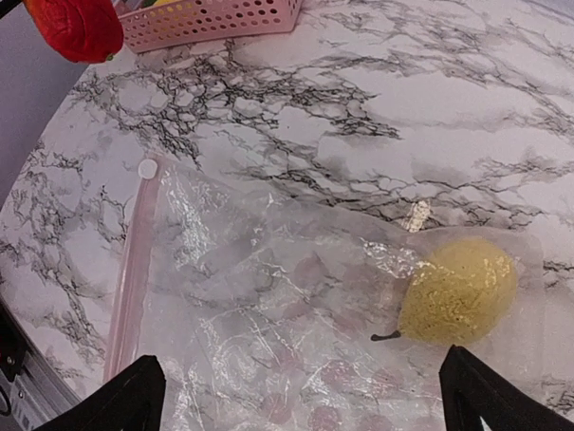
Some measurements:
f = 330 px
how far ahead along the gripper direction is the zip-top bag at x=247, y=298 0.144 m
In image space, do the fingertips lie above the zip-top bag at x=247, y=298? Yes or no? no
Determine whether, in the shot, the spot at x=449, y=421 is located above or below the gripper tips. below
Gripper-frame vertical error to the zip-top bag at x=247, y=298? down: 0.097 m
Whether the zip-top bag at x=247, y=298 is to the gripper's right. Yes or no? no
